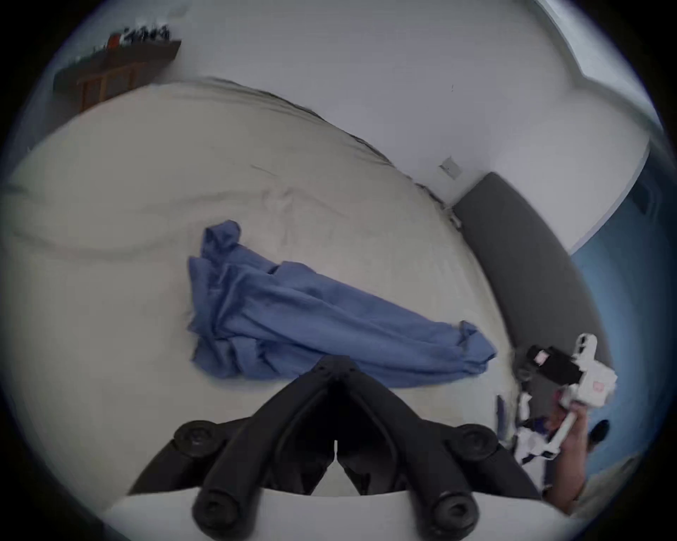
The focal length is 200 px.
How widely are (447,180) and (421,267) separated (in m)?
1.120

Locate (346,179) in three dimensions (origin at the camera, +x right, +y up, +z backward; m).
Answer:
(0.023, 0.263, -0.537)

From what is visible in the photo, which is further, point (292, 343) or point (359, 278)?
point (359, 278)

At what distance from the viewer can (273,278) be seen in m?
0.199

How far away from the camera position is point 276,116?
0.590 m

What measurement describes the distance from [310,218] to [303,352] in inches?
9.10

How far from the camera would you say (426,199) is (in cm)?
108.1

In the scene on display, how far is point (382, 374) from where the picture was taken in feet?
0.804

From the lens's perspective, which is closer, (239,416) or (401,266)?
(239,416)

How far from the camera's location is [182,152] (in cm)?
25.2

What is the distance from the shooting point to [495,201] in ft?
3.271

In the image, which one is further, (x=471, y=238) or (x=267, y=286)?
(x=471, y=238)

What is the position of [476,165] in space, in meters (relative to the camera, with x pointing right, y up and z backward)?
(0.981, 0.754, -1.079)

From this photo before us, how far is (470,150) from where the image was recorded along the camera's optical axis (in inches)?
39.49

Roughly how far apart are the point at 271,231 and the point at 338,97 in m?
1.065

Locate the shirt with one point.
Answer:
(312,318)

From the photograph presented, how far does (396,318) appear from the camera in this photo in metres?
0.301

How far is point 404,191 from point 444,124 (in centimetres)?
63.8

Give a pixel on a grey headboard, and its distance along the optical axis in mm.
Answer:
(513, 237), 842 mm
